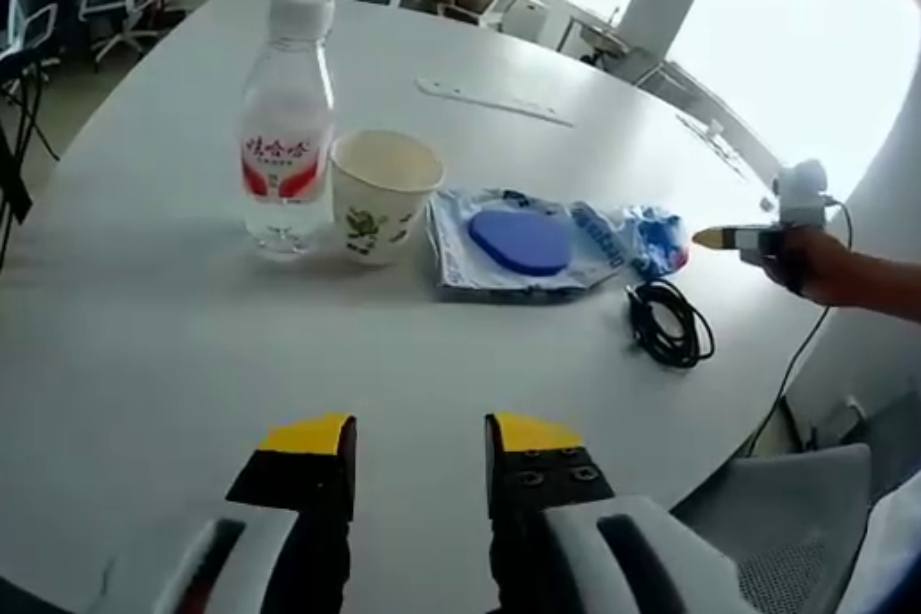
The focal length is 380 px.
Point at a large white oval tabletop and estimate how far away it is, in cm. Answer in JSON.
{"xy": [161, 345], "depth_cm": 18.6}
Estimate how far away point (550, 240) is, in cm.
33.9
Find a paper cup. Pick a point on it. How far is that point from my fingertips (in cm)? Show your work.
Where the fingertips would meet: pixel (413, 397), depth ≈ 12.4 cm
Paper cup: pixel (381, 191), depth ≈ 21.7 cm
Forward = object depth - fingertip depth = 21.7 - 12.4 = 9.3 cm
Right of the fingertips ≈ -2.1 cm
Down from the fingertips ≈ -8.6 cm
Straight-line distance = √(forward² + right² + down²) = √(9.3² + (-2.1)² + (-8.6)²) = 12.8 cm
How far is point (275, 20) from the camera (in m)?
0.143
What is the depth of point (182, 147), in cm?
30.2
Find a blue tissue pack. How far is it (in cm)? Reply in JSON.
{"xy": [647, 238], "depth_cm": 39.3}
